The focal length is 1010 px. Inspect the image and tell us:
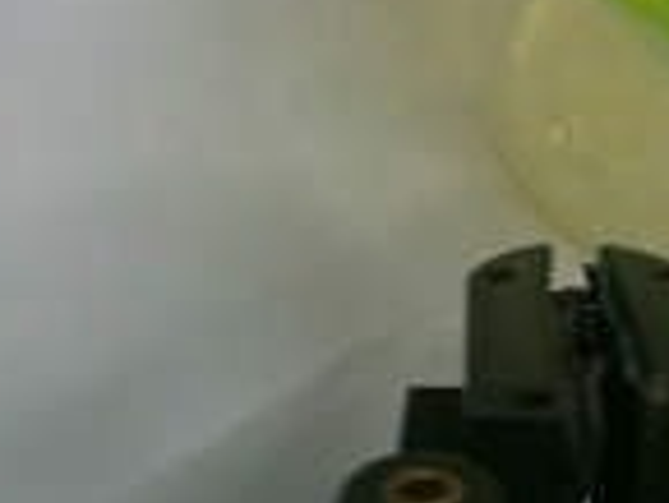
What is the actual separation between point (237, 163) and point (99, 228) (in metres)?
0.02

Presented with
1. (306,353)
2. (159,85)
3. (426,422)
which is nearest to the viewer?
(426,422)

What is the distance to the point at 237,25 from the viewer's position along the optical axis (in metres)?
0.17

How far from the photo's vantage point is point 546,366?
0.08 meters

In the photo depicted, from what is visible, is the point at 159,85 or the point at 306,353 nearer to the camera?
the point at 306,353

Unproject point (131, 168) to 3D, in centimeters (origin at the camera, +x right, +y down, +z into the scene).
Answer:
(-2.9, -1.2, 15.4)

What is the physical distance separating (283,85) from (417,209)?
3.1 cm

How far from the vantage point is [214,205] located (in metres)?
0.15

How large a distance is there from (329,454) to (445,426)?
0.05 m

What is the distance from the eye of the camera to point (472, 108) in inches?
6.46

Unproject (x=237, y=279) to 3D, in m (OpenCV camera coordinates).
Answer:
(-0.013, 0.004, 0.146)

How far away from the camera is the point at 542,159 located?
0.15 meters

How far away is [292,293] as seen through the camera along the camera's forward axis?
0.476 ft

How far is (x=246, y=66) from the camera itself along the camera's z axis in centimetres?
16.5

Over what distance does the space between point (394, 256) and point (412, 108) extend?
28 millimetres

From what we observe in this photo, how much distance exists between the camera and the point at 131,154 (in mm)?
156

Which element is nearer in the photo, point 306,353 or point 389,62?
point 306,353

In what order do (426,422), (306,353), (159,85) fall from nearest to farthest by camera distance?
(426,422) < (306,353) < (159,85)

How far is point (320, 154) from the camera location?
0.16m

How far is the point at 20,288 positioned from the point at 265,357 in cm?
3.4

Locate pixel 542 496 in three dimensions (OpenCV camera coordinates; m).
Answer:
(0.016, 0.018, 0.073)
